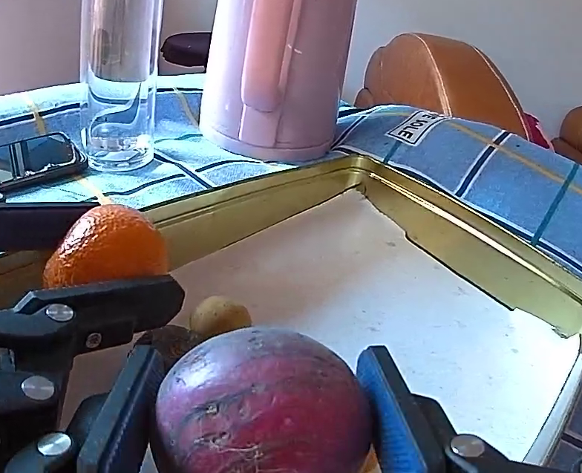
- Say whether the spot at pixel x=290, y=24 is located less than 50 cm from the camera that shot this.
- Yep.
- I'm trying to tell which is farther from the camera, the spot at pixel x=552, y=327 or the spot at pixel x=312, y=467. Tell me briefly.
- Farther: the spot at pixel x=552, y=327
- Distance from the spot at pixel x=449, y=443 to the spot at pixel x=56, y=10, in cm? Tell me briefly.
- About 186.0 cm, straight-line.
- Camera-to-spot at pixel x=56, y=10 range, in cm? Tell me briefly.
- About 141.9 cm.
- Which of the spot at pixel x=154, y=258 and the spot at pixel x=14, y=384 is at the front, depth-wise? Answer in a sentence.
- It's the spot at pixel x=14, y=384.
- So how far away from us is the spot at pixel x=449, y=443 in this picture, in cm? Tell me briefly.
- About 7.8 cm from the camera.
